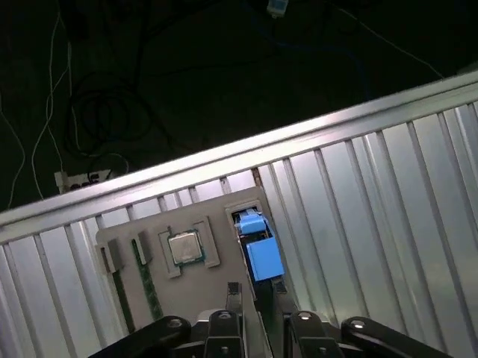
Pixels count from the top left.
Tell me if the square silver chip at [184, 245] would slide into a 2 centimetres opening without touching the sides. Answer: no
